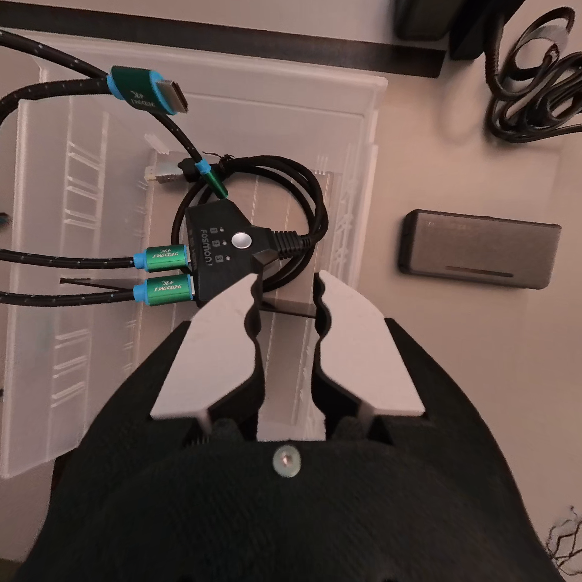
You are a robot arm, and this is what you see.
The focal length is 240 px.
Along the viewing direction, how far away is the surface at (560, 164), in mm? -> 232
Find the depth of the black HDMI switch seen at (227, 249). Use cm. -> 17.2
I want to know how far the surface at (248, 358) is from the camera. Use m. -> 0.078
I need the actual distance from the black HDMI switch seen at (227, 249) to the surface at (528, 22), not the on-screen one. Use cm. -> 34.1
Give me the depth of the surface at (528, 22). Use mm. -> 222
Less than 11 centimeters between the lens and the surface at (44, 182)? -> no
